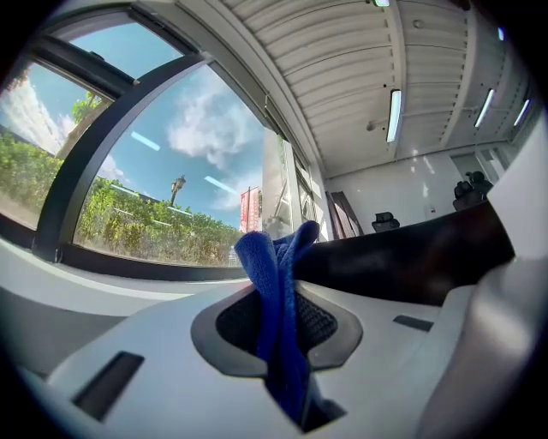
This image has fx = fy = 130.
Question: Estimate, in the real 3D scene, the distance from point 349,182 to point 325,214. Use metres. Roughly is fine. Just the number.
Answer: 1.7

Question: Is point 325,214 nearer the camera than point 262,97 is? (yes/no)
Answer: No.

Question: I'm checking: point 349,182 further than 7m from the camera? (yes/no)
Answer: No.

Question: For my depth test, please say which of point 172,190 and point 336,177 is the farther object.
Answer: point 336,177

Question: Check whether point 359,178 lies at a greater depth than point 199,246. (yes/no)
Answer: Yes.

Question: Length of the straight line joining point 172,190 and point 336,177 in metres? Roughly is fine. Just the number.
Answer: 4.0

